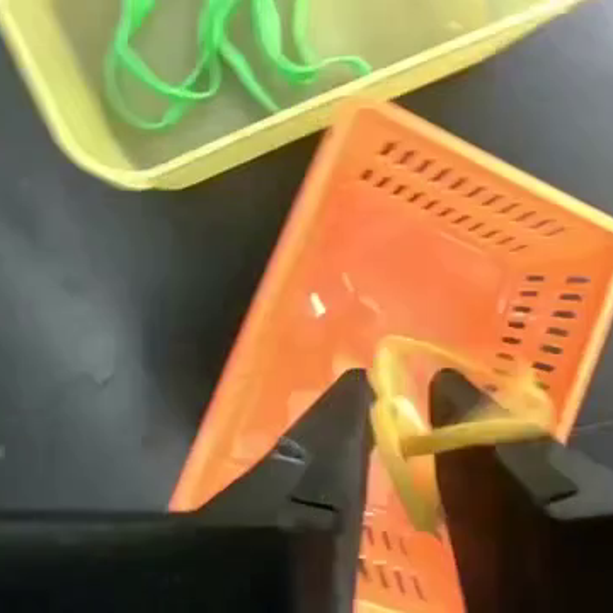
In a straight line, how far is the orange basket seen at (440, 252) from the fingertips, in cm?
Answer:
14.1
